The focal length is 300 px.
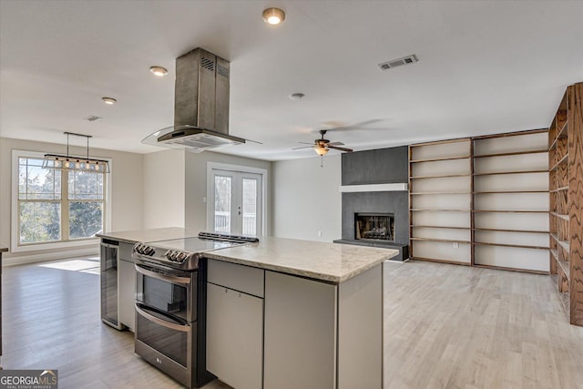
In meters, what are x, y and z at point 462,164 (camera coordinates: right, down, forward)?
(3.30, -0.58, 5.84)

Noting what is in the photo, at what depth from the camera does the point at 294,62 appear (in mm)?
2611

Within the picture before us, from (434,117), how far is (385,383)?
3.56 meters

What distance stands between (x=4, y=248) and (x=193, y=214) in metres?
4.70

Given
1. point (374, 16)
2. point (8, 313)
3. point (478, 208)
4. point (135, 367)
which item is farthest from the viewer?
point (478, 208)

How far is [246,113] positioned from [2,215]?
524 centimetres

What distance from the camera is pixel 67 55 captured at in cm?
246

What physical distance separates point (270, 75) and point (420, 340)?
111 inches

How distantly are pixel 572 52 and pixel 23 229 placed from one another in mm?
8527

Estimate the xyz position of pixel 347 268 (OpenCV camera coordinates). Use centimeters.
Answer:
(30, 40, 162)

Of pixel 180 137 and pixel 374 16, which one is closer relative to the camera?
pixel 374 16

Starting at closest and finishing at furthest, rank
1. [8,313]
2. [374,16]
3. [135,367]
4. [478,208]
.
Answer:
[374,16], [135,367], [8,313], [478,208]

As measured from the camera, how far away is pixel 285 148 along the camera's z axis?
6.71 metres

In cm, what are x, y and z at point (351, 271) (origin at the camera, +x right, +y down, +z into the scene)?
(31, 40, 155)

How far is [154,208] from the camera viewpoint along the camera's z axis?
7391 mm

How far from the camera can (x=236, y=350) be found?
6.40 ft

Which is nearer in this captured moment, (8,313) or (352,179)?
(8,313)

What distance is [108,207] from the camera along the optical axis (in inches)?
279

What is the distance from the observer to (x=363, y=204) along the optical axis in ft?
23.2

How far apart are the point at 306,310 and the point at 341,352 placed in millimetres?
273

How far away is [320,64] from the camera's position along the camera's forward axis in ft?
8.71

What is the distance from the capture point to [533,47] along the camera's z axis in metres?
2.35

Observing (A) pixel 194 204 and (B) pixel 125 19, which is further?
(A) pixel 194 204
